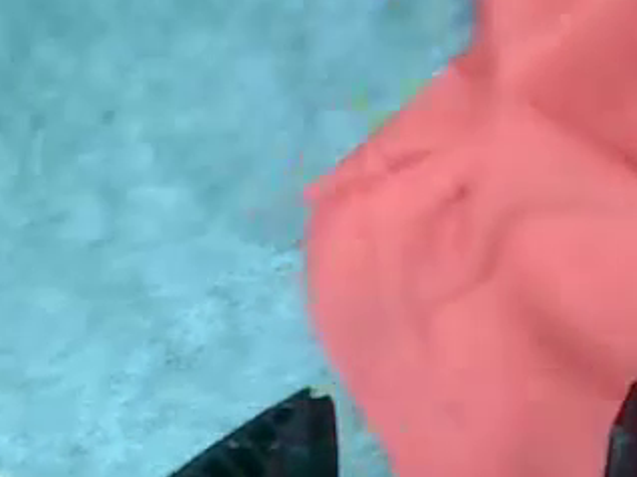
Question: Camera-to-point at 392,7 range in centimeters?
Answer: 15.6

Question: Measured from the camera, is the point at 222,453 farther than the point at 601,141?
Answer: no

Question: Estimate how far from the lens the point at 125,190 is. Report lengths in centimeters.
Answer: 17.4

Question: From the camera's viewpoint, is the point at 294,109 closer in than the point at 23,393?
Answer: yes

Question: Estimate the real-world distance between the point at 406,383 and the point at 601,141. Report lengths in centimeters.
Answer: 6.0

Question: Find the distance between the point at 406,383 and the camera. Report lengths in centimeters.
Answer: 18.2

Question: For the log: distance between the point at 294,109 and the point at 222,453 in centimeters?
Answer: 6.9

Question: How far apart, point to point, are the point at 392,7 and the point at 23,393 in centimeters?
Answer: 11.1

